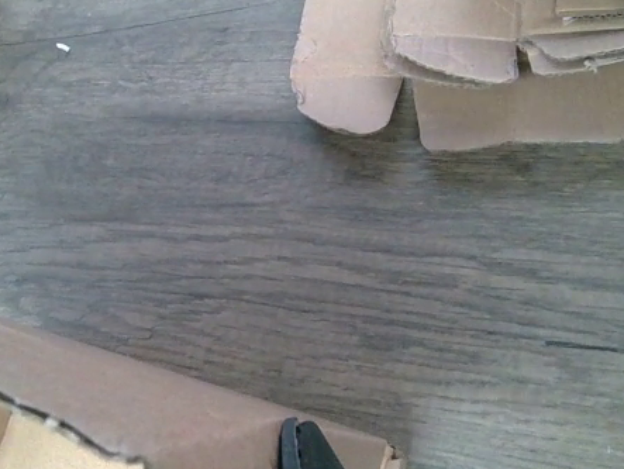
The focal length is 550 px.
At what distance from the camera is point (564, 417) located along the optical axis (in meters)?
0.206

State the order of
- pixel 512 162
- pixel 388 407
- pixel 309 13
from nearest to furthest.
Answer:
1. pixel 388 407
2. pixel 512 162
3. pixel 309 13

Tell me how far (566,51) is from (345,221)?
110 mm

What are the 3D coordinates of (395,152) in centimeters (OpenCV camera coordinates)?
(3.9, -3.8, 26.6)

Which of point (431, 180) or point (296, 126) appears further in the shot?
point (296, 126)

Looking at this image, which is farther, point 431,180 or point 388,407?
point 431,180

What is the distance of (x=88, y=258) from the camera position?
11.57 inches

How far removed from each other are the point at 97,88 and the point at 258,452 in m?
0.321

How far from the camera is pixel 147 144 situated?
31.2 centimetres

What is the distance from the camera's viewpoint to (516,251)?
23.3 cm

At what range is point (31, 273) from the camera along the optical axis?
30.1 cm

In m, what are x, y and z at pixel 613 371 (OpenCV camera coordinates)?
(0.110, 0.050, 0.208)

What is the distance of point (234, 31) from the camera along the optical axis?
0.324 metres

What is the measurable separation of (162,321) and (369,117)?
139 millimetres

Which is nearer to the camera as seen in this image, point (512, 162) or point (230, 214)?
point (512, 162)

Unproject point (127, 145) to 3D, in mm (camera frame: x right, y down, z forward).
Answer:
(-108, -52, 316)

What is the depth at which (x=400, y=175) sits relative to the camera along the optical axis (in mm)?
261

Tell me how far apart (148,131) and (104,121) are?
35 millimetres

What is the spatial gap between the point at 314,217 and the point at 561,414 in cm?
13.1

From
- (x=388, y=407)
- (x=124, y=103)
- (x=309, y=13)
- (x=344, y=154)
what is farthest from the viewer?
(x=124, y=103)

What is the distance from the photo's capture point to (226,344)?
25.3 centimetres

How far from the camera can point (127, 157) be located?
313 mm

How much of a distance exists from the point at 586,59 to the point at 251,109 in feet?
0.526
